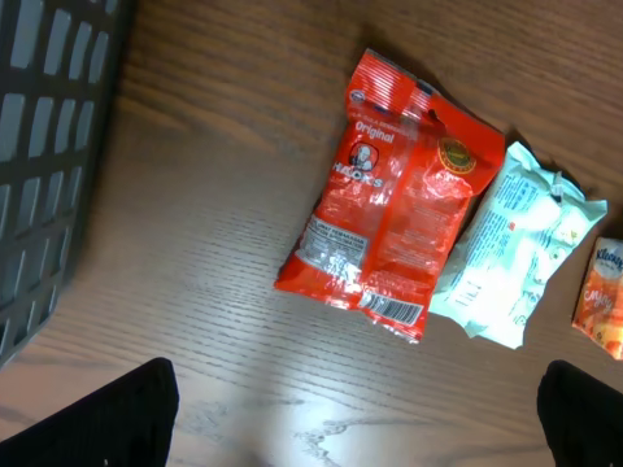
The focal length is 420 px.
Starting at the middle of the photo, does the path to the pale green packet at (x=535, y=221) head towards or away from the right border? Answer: towards
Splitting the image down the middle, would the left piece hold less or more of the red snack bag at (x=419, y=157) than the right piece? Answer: less
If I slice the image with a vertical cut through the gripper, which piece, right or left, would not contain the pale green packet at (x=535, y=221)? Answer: left
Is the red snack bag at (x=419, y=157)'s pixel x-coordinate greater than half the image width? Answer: yes
